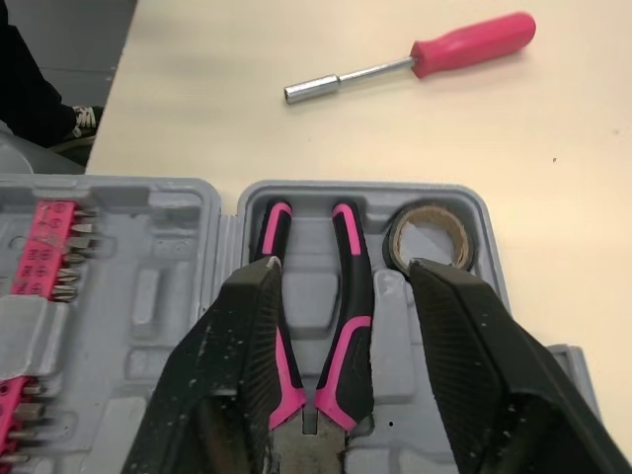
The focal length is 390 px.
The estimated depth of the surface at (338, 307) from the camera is 18 centimeters.
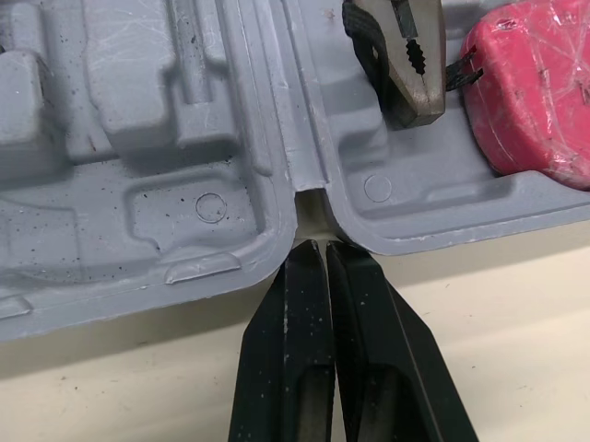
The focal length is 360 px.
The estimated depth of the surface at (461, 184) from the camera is 11 centimeters.
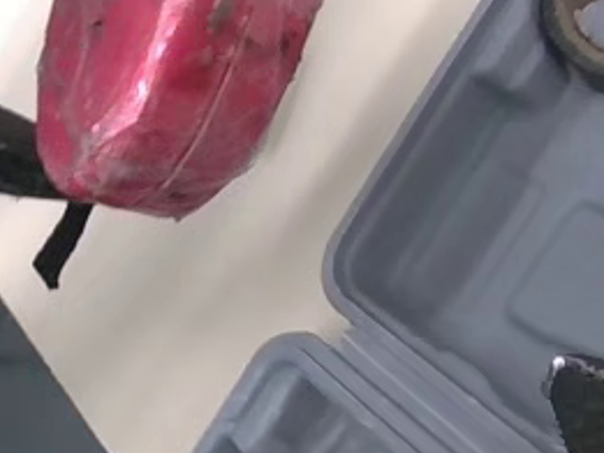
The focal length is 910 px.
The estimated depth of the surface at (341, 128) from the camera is 26 centimeters.
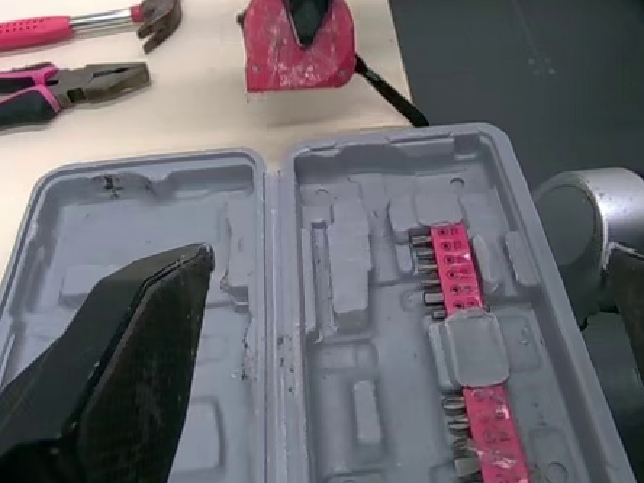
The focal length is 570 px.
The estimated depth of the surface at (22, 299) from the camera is 27 centimeters.
